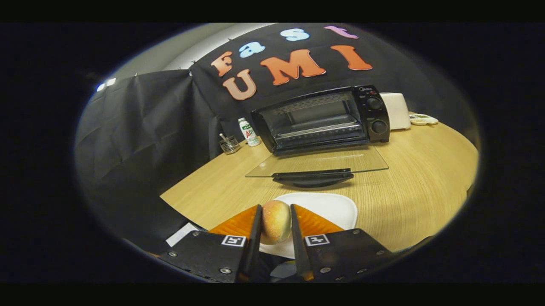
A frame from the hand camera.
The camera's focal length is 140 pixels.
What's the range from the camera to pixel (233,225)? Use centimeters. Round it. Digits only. 10
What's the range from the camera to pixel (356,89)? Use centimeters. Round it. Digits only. 24
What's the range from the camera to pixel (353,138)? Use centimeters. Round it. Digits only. 31
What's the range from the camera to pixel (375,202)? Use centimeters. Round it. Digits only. 16
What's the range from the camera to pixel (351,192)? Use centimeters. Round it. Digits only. 20
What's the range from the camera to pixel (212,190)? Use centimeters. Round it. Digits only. 40
